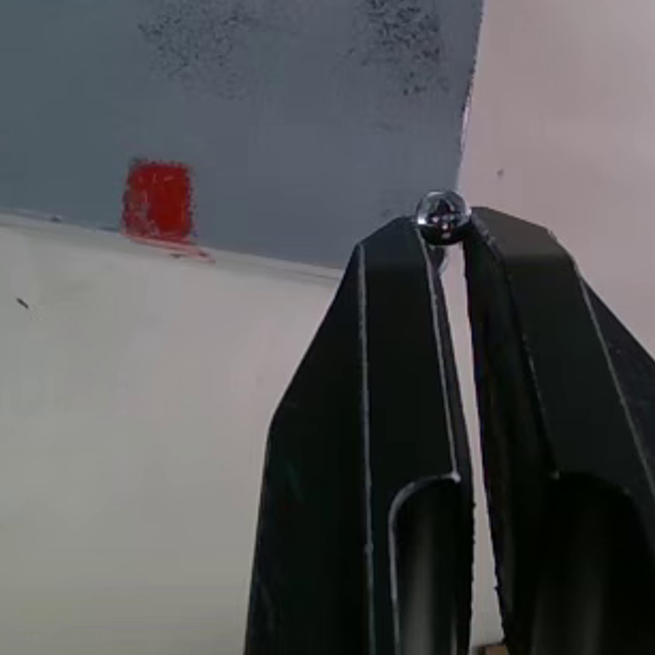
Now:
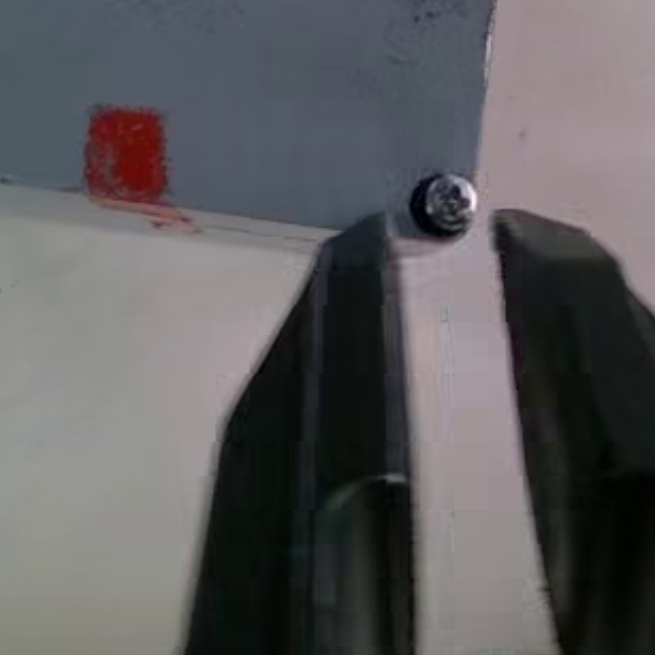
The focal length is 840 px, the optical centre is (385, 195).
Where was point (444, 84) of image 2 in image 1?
[431, 150]
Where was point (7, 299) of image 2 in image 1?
[36, 316]
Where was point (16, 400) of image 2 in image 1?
[41, 406]
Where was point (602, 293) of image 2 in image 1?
on the gripper
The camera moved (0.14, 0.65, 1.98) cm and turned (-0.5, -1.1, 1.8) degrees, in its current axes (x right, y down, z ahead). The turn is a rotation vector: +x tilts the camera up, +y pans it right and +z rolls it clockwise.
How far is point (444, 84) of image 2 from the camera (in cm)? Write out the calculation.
Same point in image 1: (431, 150)
Lens distortion: small
With the camera's turn undone = (431, 150) rotated by (0.5, 1.1, -1.8) degrees = (446, 141)
Disparity in y = 141 - 84 = 57 px
Pixels from centre = 141 - 195 = -54 px
Depth = (focal length × move down - pixels from centre × move ahead) / disparity = (840 × 0.65 - (-54) × 1.98) / 57 = (546 - (-106.92)) / 57 = 652.92 / 57 = 11.5 cm
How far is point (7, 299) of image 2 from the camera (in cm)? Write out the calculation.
Same point in image 1: (36, 316)
Lens distortion: small
With the camera's turn undone = (36, 316) rotated by (0.5, 1.1, -1.8) degrees = (59, 318)
Disparity in x = 59 - 7 = 52 px
Pixels from centre = 59 - 385 = -326 px
Depth = (focal length × move right - pixels from centre × move ahead) / disparity = (840 × 0.14 - (-326) × 1.98) / 52 = (117.6 - (-645.48)) / 52 = 763.08 / 52 = 14.7 cm
